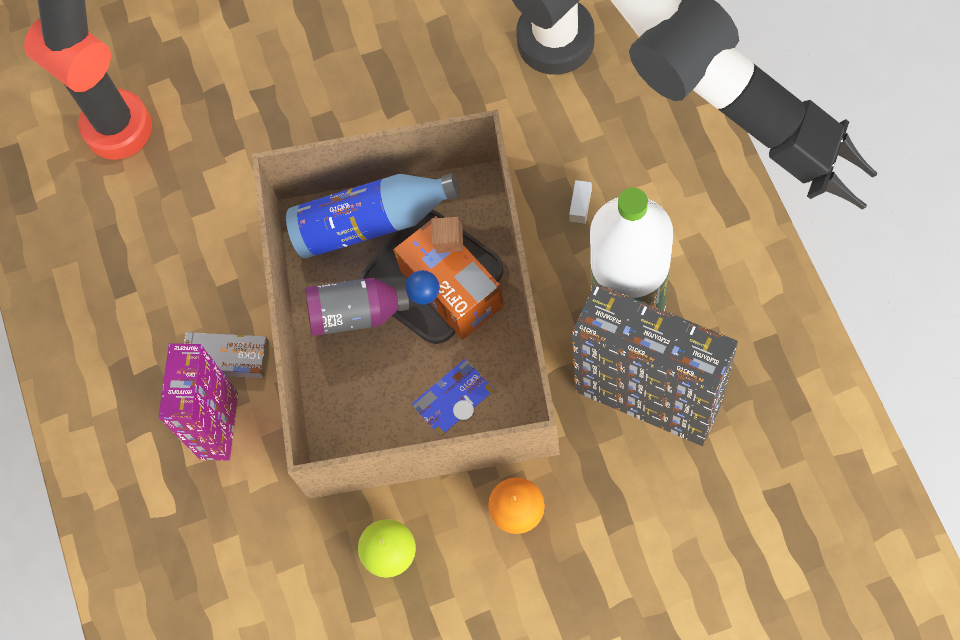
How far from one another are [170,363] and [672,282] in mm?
608

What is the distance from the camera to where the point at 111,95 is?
1.79 metres

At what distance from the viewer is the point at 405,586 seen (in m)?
1.65

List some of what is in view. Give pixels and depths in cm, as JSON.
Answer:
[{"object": "box", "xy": [198, 402], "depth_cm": 158.7}, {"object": "bottle", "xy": [352, 305], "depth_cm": 170.6}]

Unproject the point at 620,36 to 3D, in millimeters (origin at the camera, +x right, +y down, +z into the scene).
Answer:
(184, -371, 1889)

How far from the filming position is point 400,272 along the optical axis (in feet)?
5.87

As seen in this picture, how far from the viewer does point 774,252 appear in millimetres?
1764

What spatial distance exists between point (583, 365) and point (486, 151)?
1.125 ft

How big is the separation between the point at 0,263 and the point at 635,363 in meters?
0.85

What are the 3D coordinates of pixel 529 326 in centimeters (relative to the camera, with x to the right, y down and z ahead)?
(6.0, 0.8, 175.2)

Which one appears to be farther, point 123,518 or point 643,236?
point 123,518

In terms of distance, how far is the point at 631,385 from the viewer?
160.0 centimetres

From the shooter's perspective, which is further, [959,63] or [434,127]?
[959,63]

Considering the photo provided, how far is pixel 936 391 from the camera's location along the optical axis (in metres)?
2.49

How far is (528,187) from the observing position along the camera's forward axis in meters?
1.82

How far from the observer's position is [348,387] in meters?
1.74

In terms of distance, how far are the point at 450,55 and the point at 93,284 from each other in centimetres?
54.7

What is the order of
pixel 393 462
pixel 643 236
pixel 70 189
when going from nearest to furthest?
1. pixel 643 236
2. pixel 393 462
3. pixel 70 189
